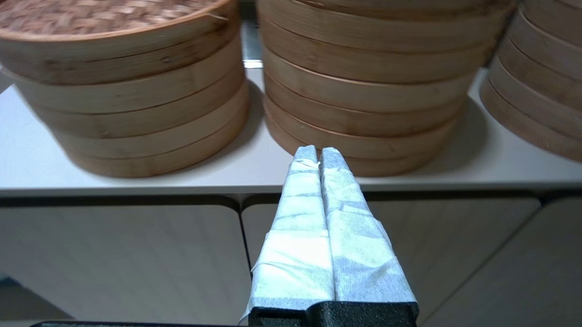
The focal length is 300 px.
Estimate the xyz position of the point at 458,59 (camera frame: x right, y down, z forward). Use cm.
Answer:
(14.9, -9.2, 26.8)

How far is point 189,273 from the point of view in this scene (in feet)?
1.624

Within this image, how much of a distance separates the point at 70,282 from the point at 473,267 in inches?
27.37

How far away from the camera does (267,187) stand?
0.351 m

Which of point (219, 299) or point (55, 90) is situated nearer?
point (55, 90)

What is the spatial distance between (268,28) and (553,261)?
576 millimetres

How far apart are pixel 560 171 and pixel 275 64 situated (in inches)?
14.64

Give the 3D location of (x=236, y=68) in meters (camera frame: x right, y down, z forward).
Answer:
(-0.063, -0.111, 0.354)

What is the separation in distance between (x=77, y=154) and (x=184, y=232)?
0.158 meters

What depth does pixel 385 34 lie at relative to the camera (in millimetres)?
243

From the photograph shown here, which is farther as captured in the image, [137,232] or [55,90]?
[137,232]

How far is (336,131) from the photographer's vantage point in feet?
1.039

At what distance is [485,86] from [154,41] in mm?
448

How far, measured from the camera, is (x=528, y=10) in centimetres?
36.7

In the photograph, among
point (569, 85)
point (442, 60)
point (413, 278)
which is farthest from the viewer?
point (413, 278)

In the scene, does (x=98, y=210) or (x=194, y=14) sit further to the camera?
(x=98, y=210)

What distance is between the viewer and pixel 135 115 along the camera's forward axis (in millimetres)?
296

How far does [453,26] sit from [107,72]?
0.957ft

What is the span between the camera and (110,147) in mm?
318

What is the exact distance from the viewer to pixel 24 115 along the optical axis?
0.440m

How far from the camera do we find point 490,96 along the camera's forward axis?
43.4cm

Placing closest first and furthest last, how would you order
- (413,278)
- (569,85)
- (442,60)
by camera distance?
(442,60) → (569,85) → (413,278)

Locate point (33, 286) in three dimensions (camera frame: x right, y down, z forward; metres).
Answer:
(-0.459, 0.220, 0.532)
